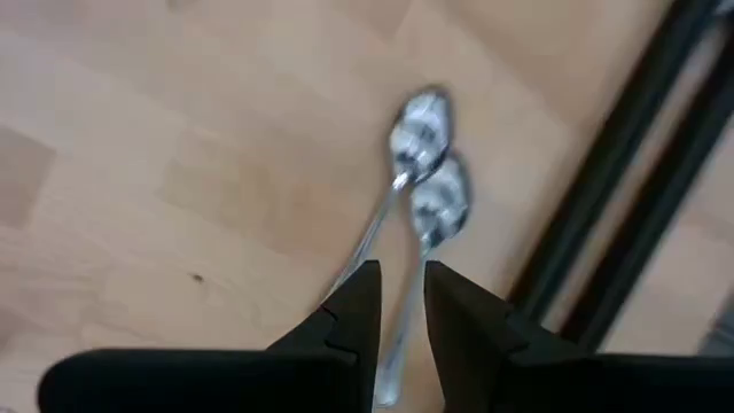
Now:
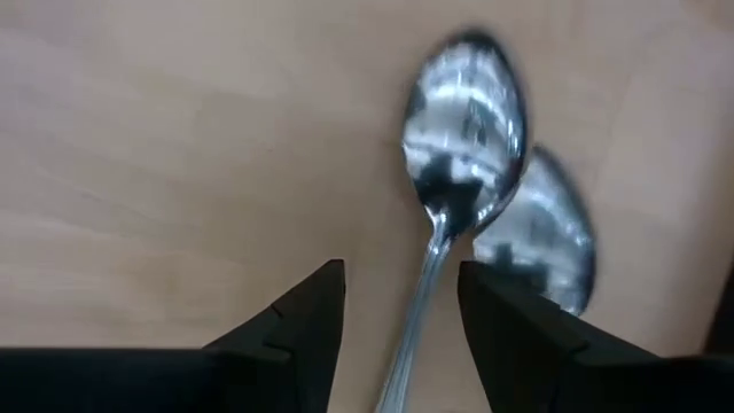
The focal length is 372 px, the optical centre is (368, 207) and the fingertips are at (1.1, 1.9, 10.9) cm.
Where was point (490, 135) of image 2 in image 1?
[432, 137]
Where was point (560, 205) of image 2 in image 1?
[458, 187]
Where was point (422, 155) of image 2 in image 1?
[401, 139]
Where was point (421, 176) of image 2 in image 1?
[398, 148]
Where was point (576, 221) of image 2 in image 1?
[463, 197]
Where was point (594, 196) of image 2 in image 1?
[478, 184]
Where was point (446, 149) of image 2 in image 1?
[411, 142]
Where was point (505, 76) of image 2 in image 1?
[446, 112]
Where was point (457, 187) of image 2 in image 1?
[413, 158]
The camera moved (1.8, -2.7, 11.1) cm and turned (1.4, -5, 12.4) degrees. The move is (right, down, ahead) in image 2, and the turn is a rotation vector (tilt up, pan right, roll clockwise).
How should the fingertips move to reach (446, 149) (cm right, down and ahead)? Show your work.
Match in image 1: (411, 142)
Lens distortion: small, but there's too little parallax to triangulate reliably
Estimated depth: about 9.9 cm
Right of the camera = (x - centre x) * depth / focal length = (446 - 368) * 9.9 / 372 = 2.1 cm
Down from the camera = (y - centre y) * depth / focal length = (149 - 207) * 9.9 / 372 = -1.5 cm
Offset = (right, down, depth) - fingertips = (2.1, -1.5, 9.9) - (1.1, 1.9, 10.9) = (1.0, -3.4, -1.0) cm
If I closed now, would that point be between the fingertips? no
